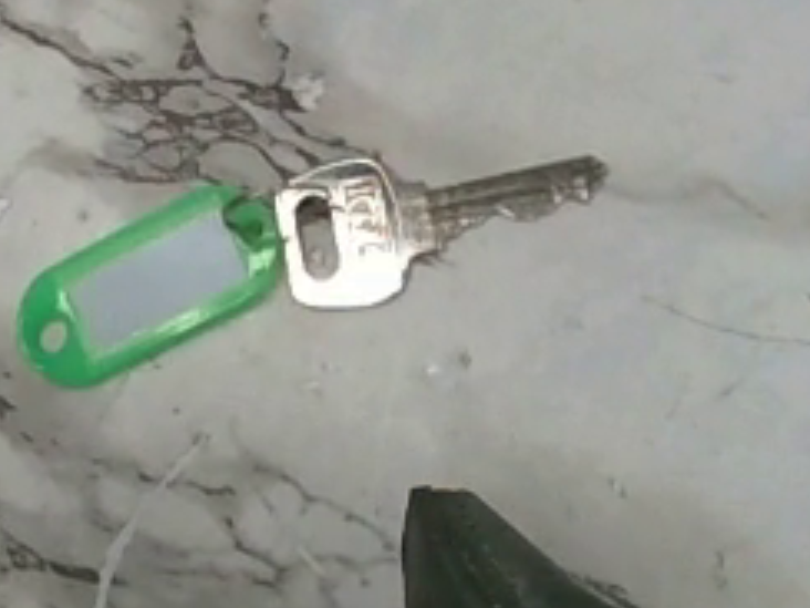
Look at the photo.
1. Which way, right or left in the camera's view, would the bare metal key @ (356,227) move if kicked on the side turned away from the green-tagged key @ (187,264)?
left
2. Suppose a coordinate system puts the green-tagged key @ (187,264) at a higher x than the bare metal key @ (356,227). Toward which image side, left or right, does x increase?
left
